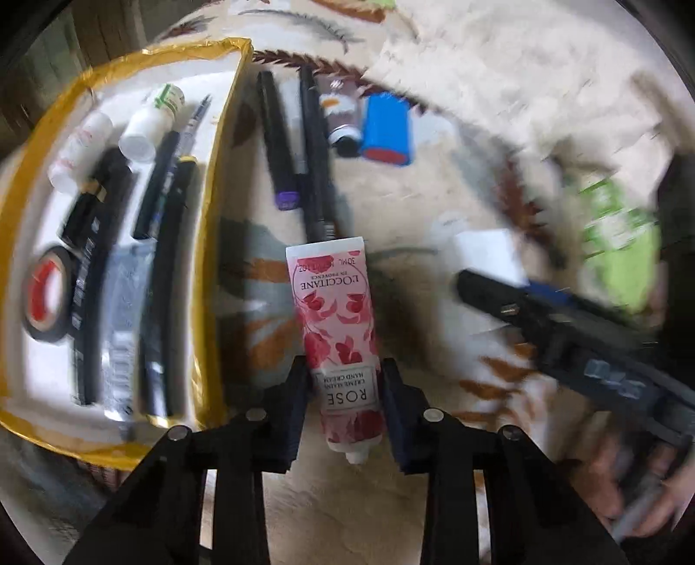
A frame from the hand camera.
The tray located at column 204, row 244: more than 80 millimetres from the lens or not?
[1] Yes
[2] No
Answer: 1
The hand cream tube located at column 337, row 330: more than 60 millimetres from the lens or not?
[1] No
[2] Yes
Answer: 2
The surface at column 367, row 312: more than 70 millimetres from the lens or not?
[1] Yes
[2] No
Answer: 1
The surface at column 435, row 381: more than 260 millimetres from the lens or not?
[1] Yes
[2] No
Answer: 2
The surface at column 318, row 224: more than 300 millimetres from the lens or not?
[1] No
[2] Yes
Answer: 1
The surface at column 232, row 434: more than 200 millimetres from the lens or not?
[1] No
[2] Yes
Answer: 1
